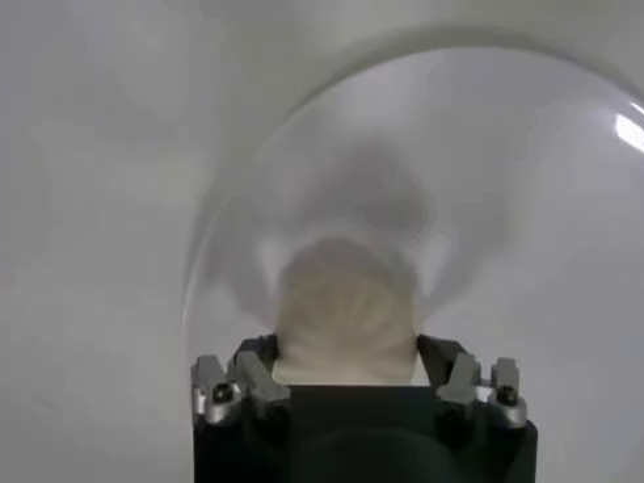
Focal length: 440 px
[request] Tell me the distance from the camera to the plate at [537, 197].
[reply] Approximately 24.9 centimeters
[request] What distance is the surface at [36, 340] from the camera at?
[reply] Approximately 24.3 centimeters
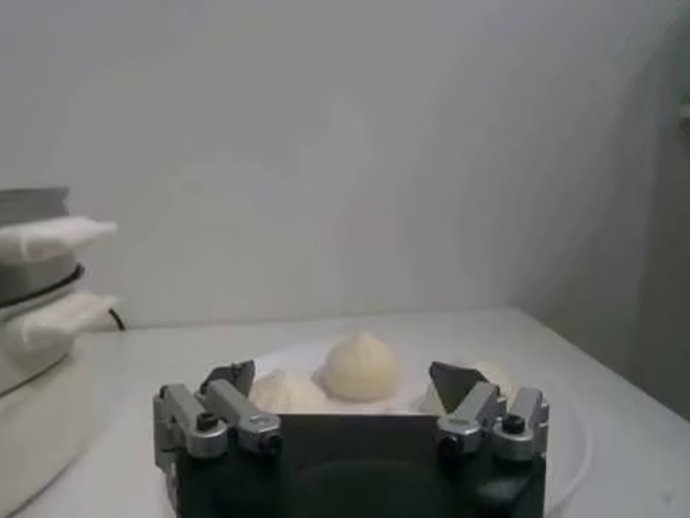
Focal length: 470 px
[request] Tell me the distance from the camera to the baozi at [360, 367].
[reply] Approximately 44.5 centimeters
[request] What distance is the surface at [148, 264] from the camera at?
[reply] Approximately 65.6 centimeters
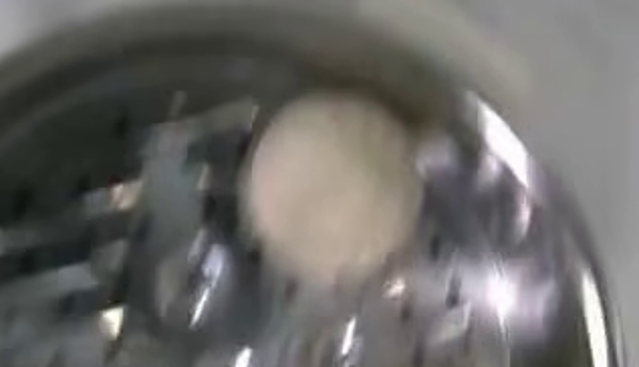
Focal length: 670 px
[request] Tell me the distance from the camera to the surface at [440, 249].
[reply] Approximately 32.2 centimeters
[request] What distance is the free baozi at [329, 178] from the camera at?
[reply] Approximately 26.9 centimeters
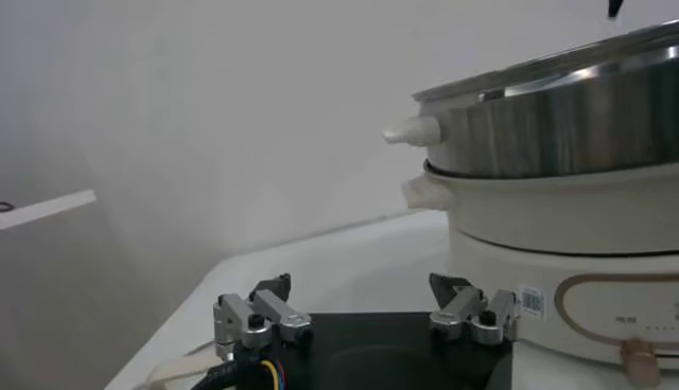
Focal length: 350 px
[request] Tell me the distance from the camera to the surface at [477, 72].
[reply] Approximately 63.5 centimeters
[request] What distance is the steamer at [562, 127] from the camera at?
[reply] Approximately 20.4 centimeters
